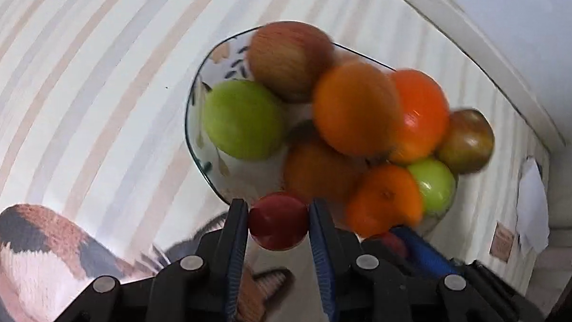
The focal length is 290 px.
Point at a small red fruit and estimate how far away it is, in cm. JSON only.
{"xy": [277, 219], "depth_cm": 11.4}
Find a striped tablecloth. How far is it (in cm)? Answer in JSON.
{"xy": [84, 36], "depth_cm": 21.3}
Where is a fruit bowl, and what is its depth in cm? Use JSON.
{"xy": [198, 136], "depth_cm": 20.4}
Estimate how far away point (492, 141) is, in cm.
21.8
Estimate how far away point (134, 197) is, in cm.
20.4
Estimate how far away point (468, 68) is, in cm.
35.0
